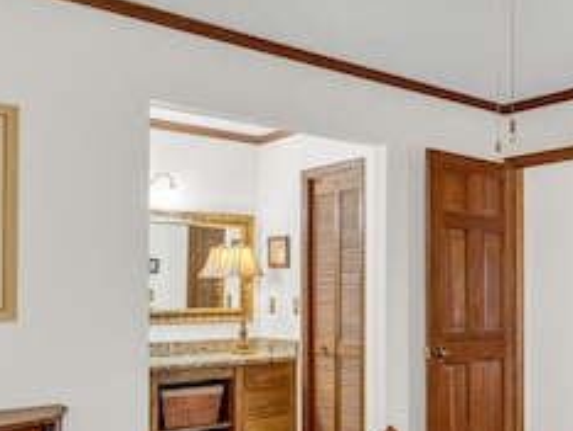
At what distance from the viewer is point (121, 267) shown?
11.2ft

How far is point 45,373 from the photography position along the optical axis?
10.6ft

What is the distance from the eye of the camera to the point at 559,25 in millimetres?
3337

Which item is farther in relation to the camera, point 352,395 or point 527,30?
point 352,395

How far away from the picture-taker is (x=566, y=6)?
3.12m

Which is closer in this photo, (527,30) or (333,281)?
(527,30)

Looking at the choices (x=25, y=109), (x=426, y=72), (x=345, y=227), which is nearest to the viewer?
(x=25, y=109)

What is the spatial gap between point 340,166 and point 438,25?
1712mm

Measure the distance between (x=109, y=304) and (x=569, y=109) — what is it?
2755mm

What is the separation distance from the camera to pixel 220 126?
571 centimetres

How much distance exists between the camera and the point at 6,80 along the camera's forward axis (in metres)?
3.28

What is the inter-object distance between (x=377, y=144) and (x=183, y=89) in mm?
1108

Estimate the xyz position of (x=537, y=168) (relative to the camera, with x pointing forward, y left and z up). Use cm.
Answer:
(506, -173, 34)

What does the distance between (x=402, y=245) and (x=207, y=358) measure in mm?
1566

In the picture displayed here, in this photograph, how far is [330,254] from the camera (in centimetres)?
514

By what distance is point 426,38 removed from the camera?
3.62 m

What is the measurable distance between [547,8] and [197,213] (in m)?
3.15

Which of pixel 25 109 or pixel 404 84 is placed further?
pixel 404 84

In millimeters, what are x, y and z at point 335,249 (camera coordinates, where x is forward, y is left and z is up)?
(5075, -343, -228)

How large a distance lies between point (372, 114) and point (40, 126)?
1655mm

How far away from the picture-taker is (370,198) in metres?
4.34

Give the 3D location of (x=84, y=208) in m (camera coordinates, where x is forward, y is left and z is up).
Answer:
(3.37, 0.76, 0.02)

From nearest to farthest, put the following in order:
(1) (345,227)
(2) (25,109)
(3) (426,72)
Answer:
(2) (25,109)
(3) (426,72)
(1) (345,227)
